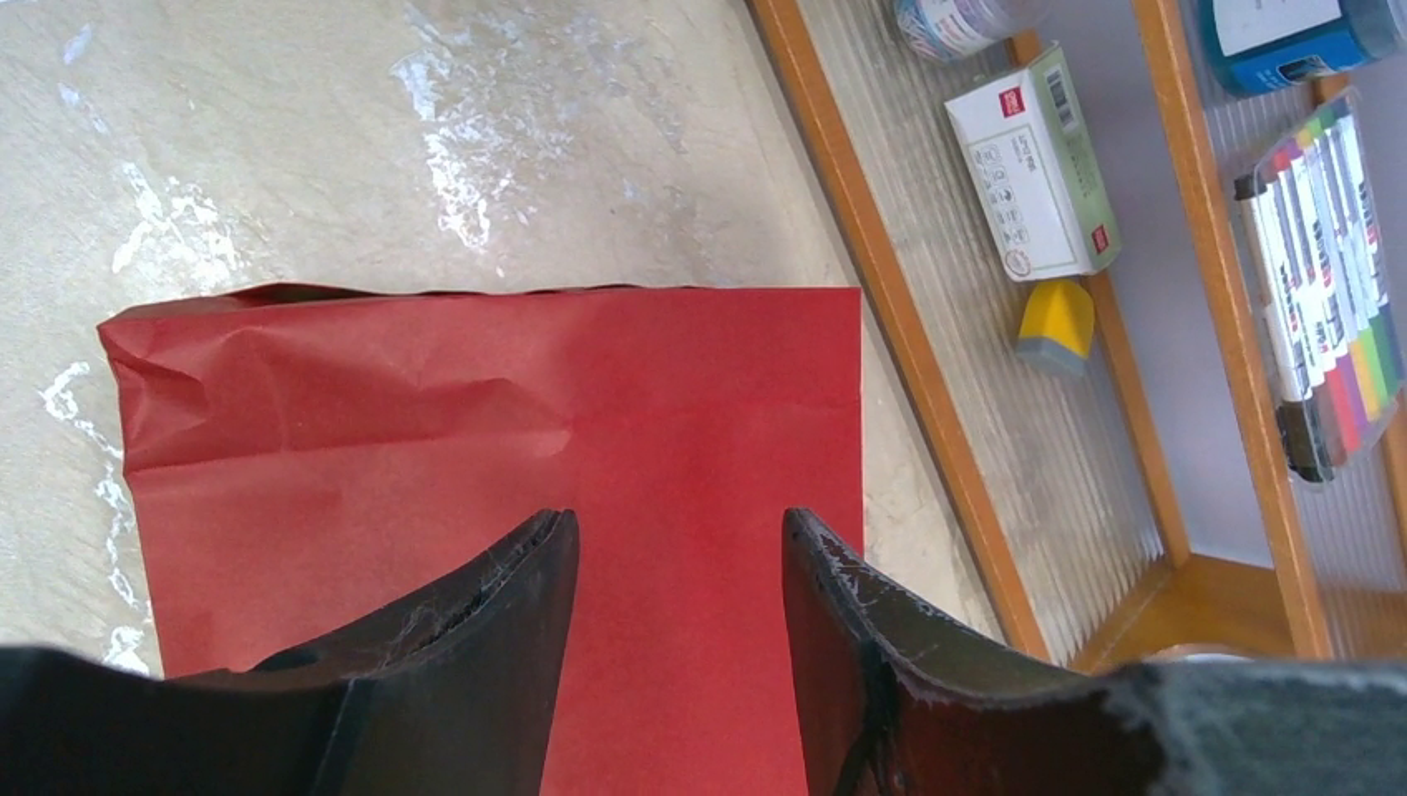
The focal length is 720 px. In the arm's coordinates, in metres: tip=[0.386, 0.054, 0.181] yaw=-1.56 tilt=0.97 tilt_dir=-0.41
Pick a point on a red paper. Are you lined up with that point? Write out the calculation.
Red paper: at (354, 430)
Spot straight below the gripper: (543, 482)
Offset right in the image: about -0.054 m
Offset up in the image: about 0.017 m
Image right, in the arm's axes = (cos(yaw), sin(yaw)) = (cos(-1.56), sin(-1.56)) = (0.011, -1.000)
Image up, in the arm's axes = (-sin(yaw), cos(yaw)) = (1.000, 0.011)
Move = offset right * image right + offset up * image up = -0.054 * (0.011, -1.000) + 0.017 * (1.000, 0.011) = (0.016, 0.054) m
Goal = tip + move = (0.386, 0.054) + (0.016, 0.054) = (0.402, 0.108) m
Distance to move = sqrt(0.016^2 + 0.054^2) = 0.056 m
Lined up (within 0.02 m)? 0.056 >= 0.02, so no
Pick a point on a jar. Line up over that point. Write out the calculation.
Jar: at (1281, 42)
Spot straight below the gripper: (543, 482)
Offset right in the image: about 0.237 m
Offset up in the image: about 0.157 m
Image right, in the arm's axes = (cos(yaw), sin(yaw)) = (cos(-1.56), sin(-1.56)) = (0.011, -1.000)
Image up, in the arm's axes = (-sin(yaw), cos(yaw)) = (1.000, 0.011)
Move = offset right * image right + offset up * image up = 0.237 * (0.011, -1.000) + 0.157 * (1.000, 0.011) = (0.160, -0.235) m
Goal = tip + move = (0.386, 0.054) + (0.160, -0.235) = (0.546, -0.181) m
Distance to move = sqrt(0.160^2 + (-0.235)^2) = 0.284 m
Lined up to begin with (within 0.02 m)? 0.284 >= 0.02, so no
